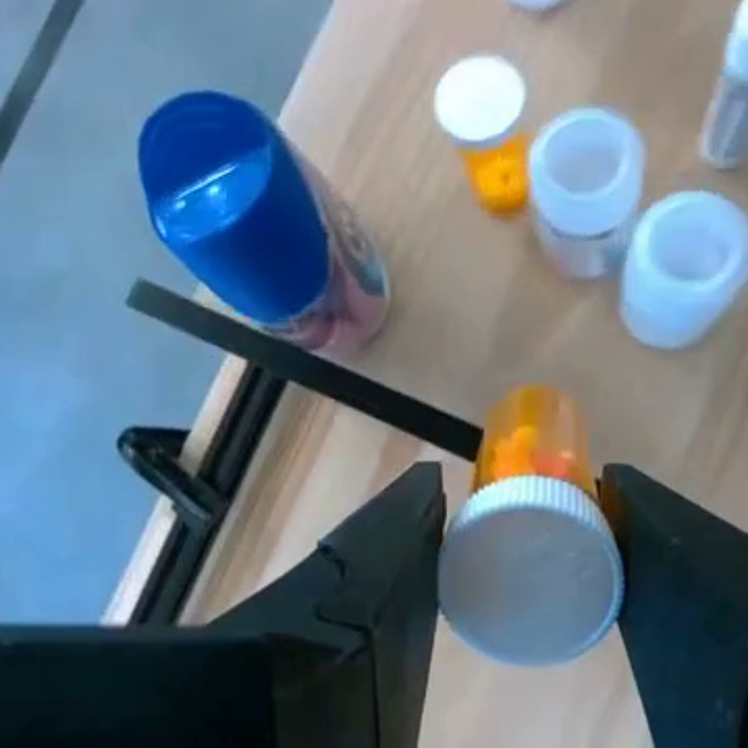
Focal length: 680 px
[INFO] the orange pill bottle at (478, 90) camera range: 19 centimeters.
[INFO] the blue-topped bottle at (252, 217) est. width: 4 centimeters.
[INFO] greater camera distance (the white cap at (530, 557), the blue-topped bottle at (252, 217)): The blue-topped bottle.
